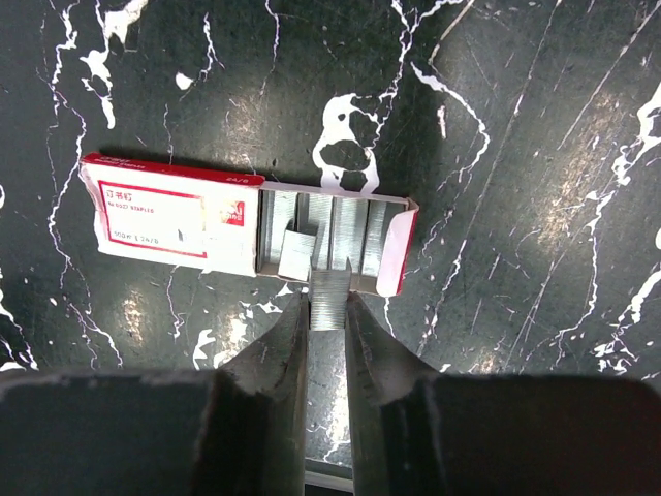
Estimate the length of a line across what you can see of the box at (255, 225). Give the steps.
Real size ≈ 12.1 cm
Edges: (93, 202), (408, 248)
Size in the image = √((408 − 93)² + (248 − 202)²) = 318 px
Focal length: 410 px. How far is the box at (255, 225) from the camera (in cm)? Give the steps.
Distance = focal length × real size ÷ size in the image = 410 × 12.1 ÷ 318 = 15.6 cm
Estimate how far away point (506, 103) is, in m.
0.13
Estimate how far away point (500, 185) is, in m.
0.15
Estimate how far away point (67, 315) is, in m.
0.20
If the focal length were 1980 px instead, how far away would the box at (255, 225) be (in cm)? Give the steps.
Distance = focal length × real size ÷ size in the image = 1980 × 12.1 ÷ 318 = 75.3 cm
